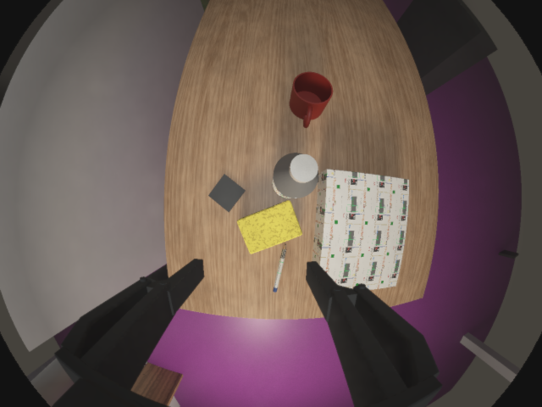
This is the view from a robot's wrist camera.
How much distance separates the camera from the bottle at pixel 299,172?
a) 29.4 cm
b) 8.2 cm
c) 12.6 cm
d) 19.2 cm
d
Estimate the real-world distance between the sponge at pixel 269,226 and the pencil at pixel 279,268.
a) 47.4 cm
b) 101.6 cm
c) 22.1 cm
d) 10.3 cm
d
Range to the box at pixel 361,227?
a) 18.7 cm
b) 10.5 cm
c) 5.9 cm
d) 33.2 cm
d
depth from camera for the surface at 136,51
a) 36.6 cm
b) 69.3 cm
a
